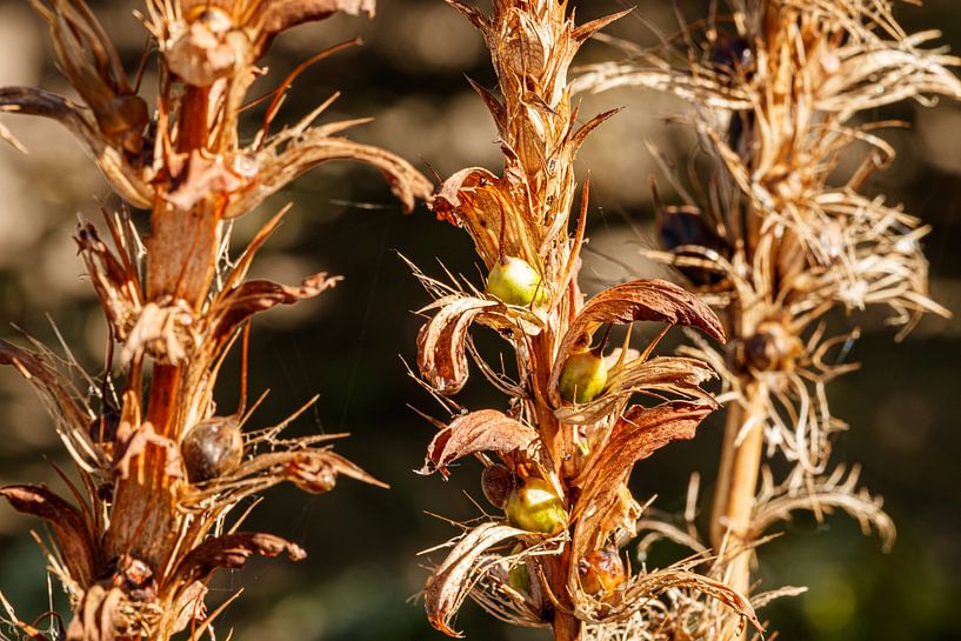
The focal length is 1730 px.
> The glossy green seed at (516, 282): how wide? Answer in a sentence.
The true width of the glossy green seed at (516, 282) is 1.6 cm.
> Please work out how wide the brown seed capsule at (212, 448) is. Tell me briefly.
The brown seed capsule at (212, 448) measures 1.4 cm across.
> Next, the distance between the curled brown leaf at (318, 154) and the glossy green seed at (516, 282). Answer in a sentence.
The distance separating the curled brown leaf at (318, 154) and the glossy green seed at (516, 282) is roughly 6.2 cm.
